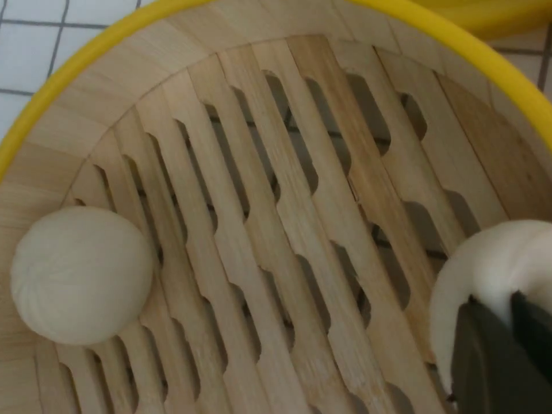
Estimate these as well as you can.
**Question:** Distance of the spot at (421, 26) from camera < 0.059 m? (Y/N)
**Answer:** N

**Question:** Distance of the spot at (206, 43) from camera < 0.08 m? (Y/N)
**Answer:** N

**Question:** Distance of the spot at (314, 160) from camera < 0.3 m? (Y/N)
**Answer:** Y

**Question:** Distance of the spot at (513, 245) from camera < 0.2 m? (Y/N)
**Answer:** Y

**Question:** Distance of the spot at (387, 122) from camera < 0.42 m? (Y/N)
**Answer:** Y

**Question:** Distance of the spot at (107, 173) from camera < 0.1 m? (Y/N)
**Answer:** N

